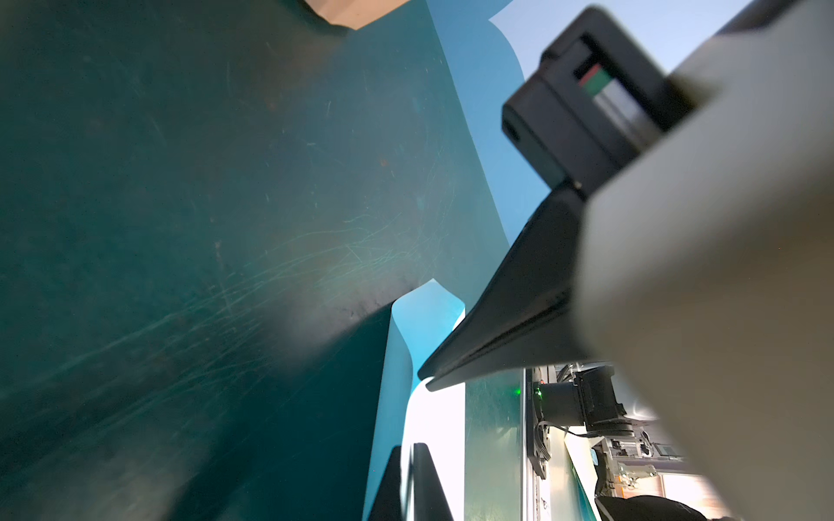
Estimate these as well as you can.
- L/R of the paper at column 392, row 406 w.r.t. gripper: left
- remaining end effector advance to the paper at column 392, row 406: 40 mm
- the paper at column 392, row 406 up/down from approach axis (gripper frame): 33 mm down
